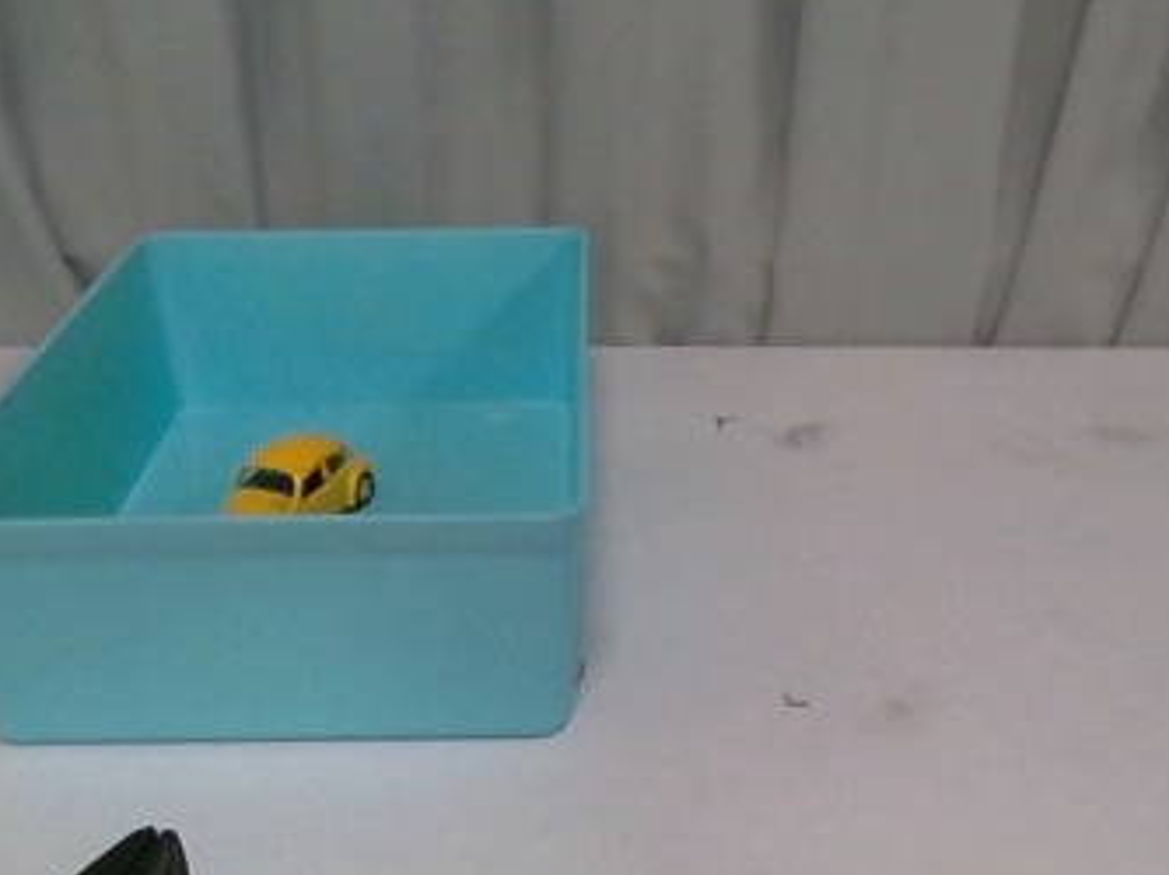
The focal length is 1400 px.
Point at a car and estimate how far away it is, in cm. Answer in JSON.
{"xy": [306, 470], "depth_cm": 65.0}
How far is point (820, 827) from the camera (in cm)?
48.7
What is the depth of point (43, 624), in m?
0.493
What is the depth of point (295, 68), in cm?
70.7
